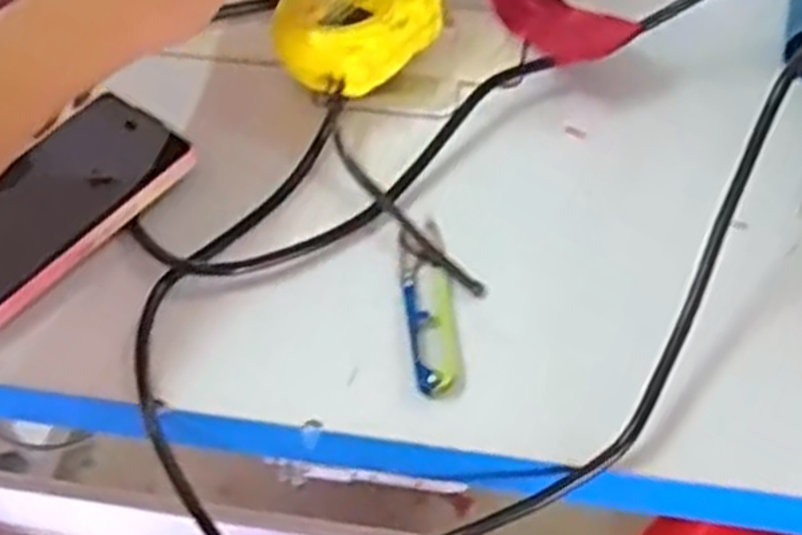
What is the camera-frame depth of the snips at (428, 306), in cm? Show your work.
Edges: (402, 233), (427, 397)
Real size across the line of sight ≈ 7.7 cm
Apparent size = sqrt((427 - 402)^2 + (397 - 233)^2) = 166 px
Focal length ≈ 1010 px
Depth = focal length * real size / apparent size = 1010 * 7.7 / 166 = 46.8 cm
